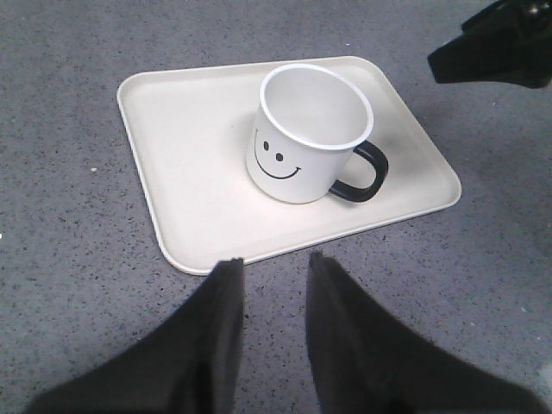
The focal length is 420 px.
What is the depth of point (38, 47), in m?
0.422
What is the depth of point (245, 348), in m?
0.302
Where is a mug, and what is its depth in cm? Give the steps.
Position in the image: (315, 116)
Edges: (316, 65), (316, 198)
Size in the image = 198 - 65 = 133 px
True size ≈ 11.3 cm
Distance = focal length * true size / size in the image = 420 * 11.3 / 133 = 35.7 cm
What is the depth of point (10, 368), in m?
0.263
